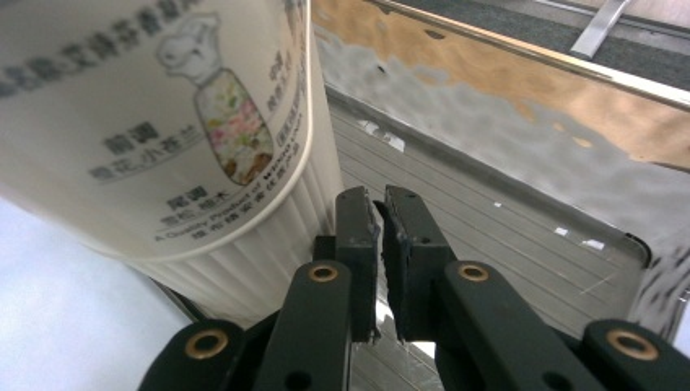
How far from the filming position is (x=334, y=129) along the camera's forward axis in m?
0.229

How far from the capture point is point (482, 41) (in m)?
0.149

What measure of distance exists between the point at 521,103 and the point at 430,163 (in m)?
0.061

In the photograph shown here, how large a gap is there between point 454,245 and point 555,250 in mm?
48

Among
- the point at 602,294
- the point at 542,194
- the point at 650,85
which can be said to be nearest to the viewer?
the point at 650,85

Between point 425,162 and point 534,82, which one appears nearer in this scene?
point 534,82

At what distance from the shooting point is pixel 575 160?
163mm

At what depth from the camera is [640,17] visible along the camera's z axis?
1.213 metres

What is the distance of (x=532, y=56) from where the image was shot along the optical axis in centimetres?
14.0

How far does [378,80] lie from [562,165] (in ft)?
0.359

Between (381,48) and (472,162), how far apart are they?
82 mm

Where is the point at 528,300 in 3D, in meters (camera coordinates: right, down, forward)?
(0.085, 0.049, 0.162)

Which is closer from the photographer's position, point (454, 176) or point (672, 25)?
point (454, 176)

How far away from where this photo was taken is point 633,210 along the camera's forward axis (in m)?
0.161

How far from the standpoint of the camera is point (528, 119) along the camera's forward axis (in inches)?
6.43

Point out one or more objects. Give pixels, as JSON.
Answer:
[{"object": "cream bottle", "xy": [161, 123]}]

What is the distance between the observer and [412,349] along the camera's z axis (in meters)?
0.156

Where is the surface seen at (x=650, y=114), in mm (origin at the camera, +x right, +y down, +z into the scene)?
(113, -30, 130)
